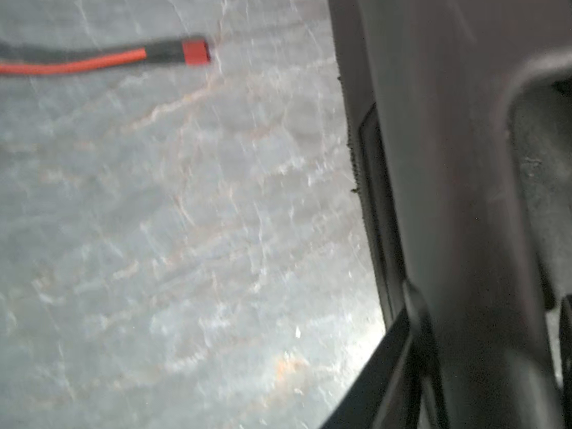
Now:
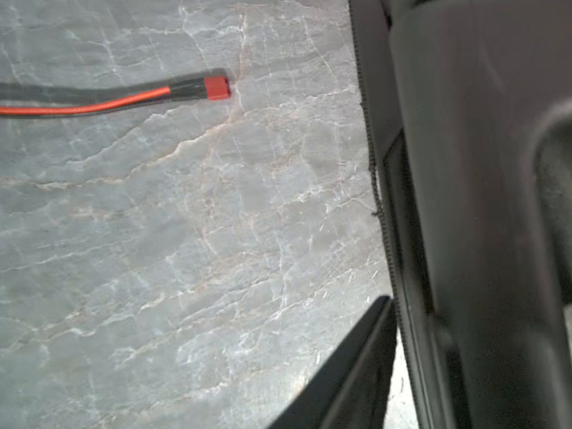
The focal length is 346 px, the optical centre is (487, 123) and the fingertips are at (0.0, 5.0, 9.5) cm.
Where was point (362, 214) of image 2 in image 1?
[345, 188]
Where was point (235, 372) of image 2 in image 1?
[211, 344]
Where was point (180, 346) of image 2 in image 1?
[155, 316]
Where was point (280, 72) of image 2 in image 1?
[262, 40]
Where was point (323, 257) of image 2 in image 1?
[304, 230]
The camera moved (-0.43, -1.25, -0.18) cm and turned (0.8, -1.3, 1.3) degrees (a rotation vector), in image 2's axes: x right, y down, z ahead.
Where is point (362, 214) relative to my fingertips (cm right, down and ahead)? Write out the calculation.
Same point in image 1: (345, 188)
Lens distortion: small
Corrected for the turn = (345, 188) rotated by (-0.8, 1.3, -1.3) degrees = (355, 196)
Disparity in y = 196 - 214 = -18 px
Pixels from centre = 196 - 123 = 73 px
Depth = (focal length × move down - pixels from centre × move ahead) / disparity = (346 × (-1.25) - 73 × (-0.18)) / (-18) = (-432.5 - (-13.14)) / (-18) = -419.36 / (-18) = 23.3 cm
Right of the camera ≈ -8.5 cm
Down from the camera ≈ 5.7 cm
Offset = (right, down, depth) - fingertips = (-8.5, 5.7, 23.3) - (0.0, 5.0, 9.5) = (-8.5, 0.7, 13.8) cm
Between the fingers? no
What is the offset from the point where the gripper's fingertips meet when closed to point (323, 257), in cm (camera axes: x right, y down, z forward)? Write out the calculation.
Same point in image 1: (304, 230)
Lens distortion: small, but non-square pixels can throw off triangulation
Estimated depth ≈ 23.6 cm
Right of the camera ≈ -11.2 cm
Down from the camera ≈ 8.6 cm
Offset = (right, down, depth) - fingertips = (-11.2, 8.6, 23.6) - (0.0, 5.0, 9.5) = (-11.2, 3.6, 14.1) cm
Between the fingers? no
